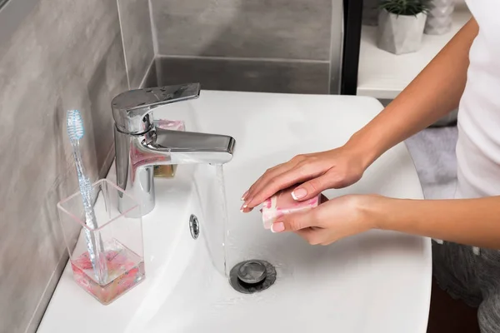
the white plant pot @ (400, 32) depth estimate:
1.71 m.
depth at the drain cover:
1.21 m.
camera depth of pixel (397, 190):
1.27 m.
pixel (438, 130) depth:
1.82 m.
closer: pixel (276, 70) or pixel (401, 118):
Pixel (401, 118).
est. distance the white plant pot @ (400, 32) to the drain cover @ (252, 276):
0.67 m.
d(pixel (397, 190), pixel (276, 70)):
0.39 m.
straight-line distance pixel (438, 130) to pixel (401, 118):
0.56 m.
